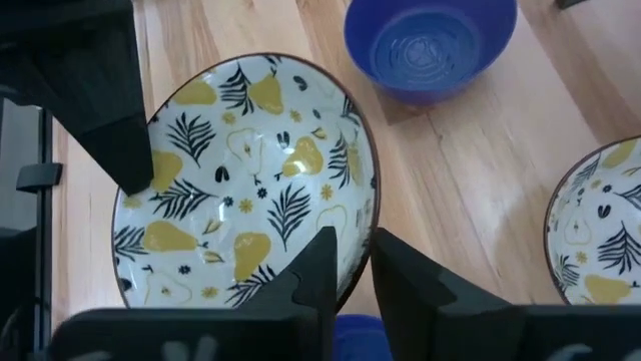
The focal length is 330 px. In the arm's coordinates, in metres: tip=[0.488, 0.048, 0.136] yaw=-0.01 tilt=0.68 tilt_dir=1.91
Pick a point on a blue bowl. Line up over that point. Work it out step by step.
Blue bowl: pixel (424, 43)
Going straight down, the gripper lands at: (388, 257)
Offset right in the image ≈ 0.039 m
Offset up in the image ≈ 0.173 m
Image right, in the arm's axes = (cos(yaw), sin(yaw)) = (cos(-0.01), sin(-0.01)) = (1.000, -0.010)
Image up, in the arm's axes = (-sin(yaw), cos(yaw)) = (0.010, 1.000)
Move = offset right * image right + offset up * image up = 0.039 * (1.000, -0.010) + 0.173 * (0.010, 1.000) = (0.041, 0.173) m
Target = tip + move = (0.488, 0.048) + (0.041, 0.173) = (0.529, 0.221) m
Distance to move = sqrt(0.041^2 + 0.173^2) = 0.178 m
Already lined up (within 0.02 m)? 0.178 >= 0.02, so no
